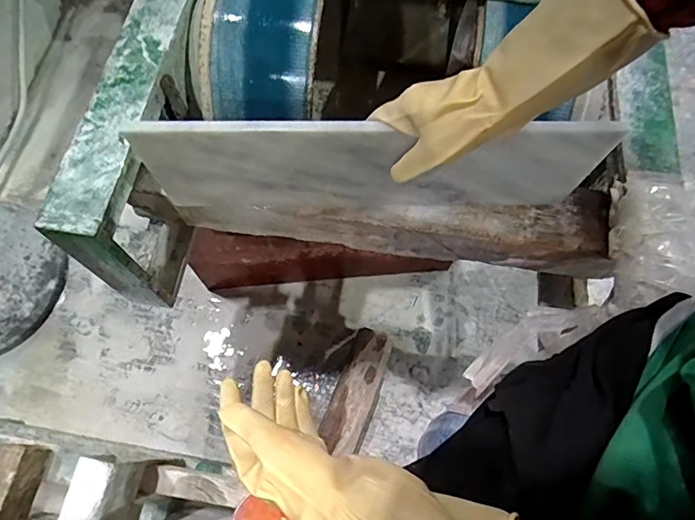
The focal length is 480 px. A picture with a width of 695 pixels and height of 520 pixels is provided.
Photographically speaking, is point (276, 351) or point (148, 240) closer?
point (148, 240)

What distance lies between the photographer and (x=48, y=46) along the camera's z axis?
1370 mm

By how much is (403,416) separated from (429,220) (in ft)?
2.172

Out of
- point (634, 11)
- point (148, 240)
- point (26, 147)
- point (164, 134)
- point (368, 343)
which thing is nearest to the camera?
point (634, 11)

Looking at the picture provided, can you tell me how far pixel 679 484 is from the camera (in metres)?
0.302

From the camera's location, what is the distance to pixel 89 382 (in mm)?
1091

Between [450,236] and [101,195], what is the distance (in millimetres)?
374

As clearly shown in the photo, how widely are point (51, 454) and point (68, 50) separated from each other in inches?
46.78

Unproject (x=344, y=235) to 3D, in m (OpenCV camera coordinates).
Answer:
(-0.004, -0.031, 0.598)

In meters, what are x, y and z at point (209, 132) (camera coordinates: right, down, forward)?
(-0.120, -0.112, 0.419)

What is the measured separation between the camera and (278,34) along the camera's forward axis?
53.6cm

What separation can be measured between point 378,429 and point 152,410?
0.508m

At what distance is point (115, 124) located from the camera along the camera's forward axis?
50.2 centimetres

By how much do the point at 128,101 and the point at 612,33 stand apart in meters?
0.452

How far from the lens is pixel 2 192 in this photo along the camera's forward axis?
122.6 centimetres

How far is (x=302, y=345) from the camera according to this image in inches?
45.40

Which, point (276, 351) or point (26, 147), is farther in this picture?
point (26, 147)

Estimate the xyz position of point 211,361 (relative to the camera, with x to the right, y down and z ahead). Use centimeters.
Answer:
(-32.0, 23.9, 112.7)

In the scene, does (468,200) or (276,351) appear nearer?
(468,200)

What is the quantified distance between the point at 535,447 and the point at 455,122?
0.253m

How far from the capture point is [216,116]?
582 mm

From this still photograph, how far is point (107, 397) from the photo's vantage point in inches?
42.77

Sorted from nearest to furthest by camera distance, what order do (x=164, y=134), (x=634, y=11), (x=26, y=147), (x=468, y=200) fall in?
1. (x=634, y=11)
2. (x=164, y=134)
3. (x=468, y=200)
4. (x=26, y=147)
